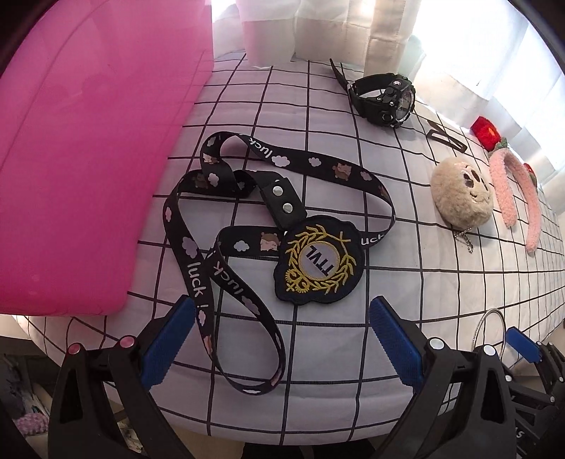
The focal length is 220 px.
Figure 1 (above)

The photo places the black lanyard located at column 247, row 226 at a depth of 5.5 inches.
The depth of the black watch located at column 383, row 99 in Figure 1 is 6.0 inches.
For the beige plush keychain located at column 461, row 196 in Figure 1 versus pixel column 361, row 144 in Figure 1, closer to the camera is the beige plush keychain located at column 461, row 196 in Figure 1.
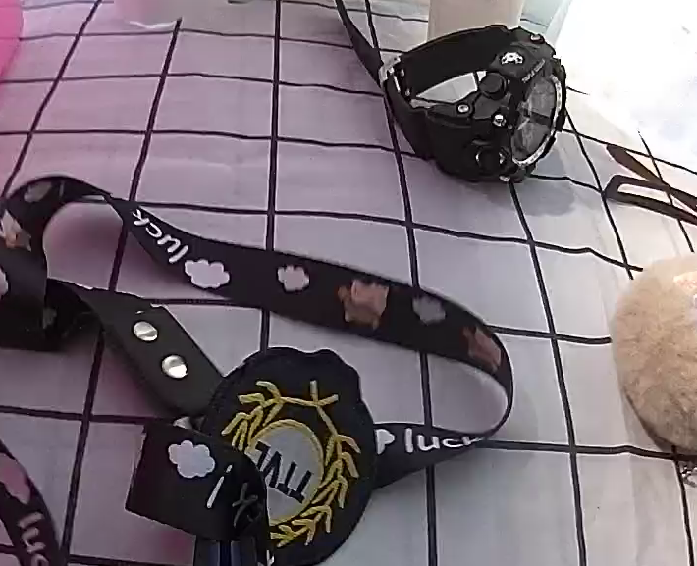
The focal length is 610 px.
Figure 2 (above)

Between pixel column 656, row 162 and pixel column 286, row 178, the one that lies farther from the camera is pixel column 656, row 162.
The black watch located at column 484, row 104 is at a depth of 7.8 inches.
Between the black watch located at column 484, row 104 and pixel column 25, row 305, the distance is 6.2 inches.
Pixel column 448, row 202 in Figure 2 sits 8.7 inches from the camera.
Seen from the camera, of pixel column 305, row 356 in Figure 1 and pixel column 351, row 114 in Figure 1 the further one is pixel column 351, row 114 in Figure 1.
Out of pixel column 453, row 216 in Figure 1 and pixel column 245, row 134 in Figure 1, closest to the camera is pixel column 453, row 216 in Figure 1.
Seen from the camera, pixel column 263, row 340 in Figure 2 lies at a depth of 6.7 inches.
